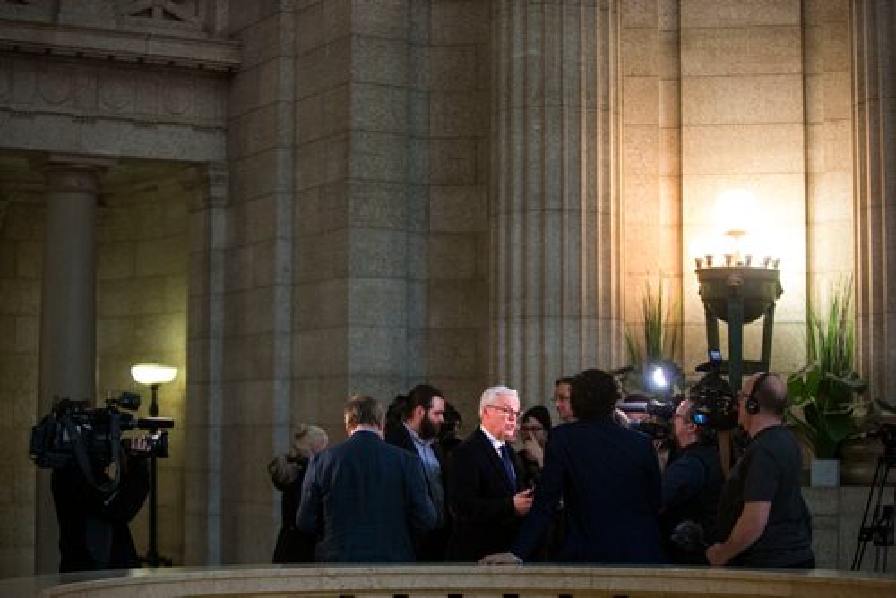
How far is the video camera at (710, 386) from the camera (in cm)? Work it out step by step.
Edge pixels: (711, 351), (720, 430)
True span ~ 39.5 cm
Span in pixels = sqrt((720 - 711)**2 + (430 - 351)**2) = 80 px
Focal length ~ 1750 px
Depth = focal length * true span / span in pixels = 1750 * 39.5 / 80 = 864.1 cm
